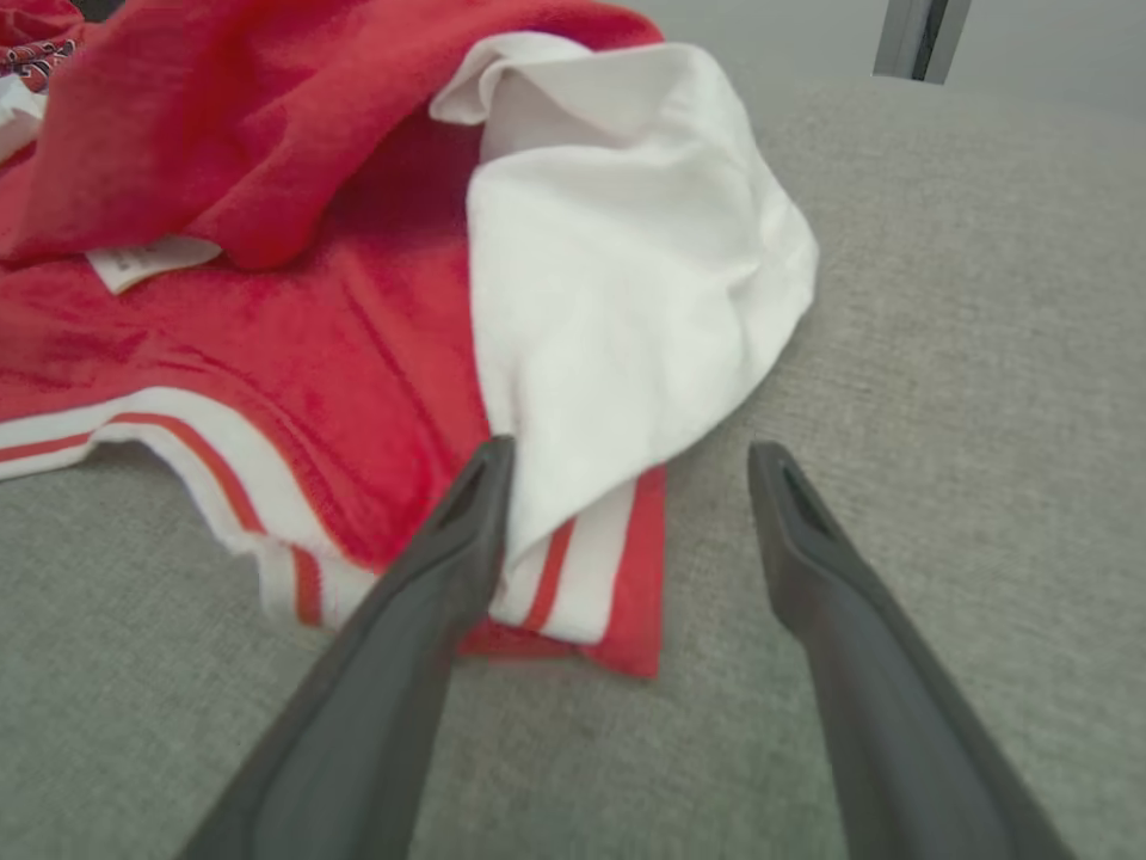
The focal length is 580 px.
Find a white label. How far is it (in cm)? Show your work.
Position in the image: (123, 264)
Edge pixels: (97, 274), (220, 250)
Size in pixels = √((220 - 97)² + (274 - 250)²) = 125 px
Actual size ≈ 3.2 cm
Depth = focal length · actual size / size in pixels = 580 · 3.2 / 125 = 14.8 cm
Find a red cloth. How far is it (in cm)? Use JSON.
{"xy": [240, 133], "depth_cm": 14.0}
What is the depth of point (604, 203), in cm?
13.4
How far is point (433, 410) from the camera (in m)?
0.127
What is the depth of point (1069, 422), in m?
0.128
